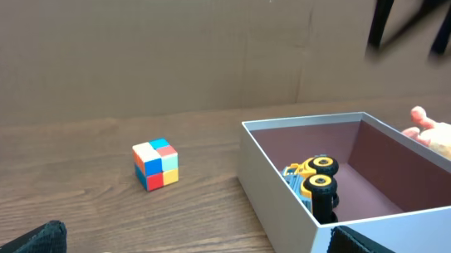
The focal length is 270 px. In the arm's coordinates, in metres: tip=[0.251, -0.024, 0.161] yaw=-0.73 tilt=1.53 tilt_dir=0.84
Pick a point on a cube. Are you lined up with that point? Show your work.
Cube: at (154, 153)
Spot straight below the gripper: below the picture
Error right in the picture ≈ -0.061 m
Error up in the picture ≈ 0.249 m
Picture right, in the arm's axes = (cos(yaw), sin(yaw)) = (cos(-0.73), sin(-0.73)) = (0.745, -0.667)
Picture up, in the arm's axes = (-sin(yaw), cos(yaw)) = (0.667, 0.745)
Move = error right * picture right + error up * picture up = -0.061 * (0.745, -0.667) + 0.249 * (0.667, 0.745) = (0.121, 0.226) m
Goal = tip + move = (0.251, -0.024) + (0.121, 0.226) = (0.372, 0.202) m
Distance to move = sqrt(0.121^2 + 0.226^2) = 0.256 m
Lined up (within 0.02 m)? 0.256 >= 0.02, so no
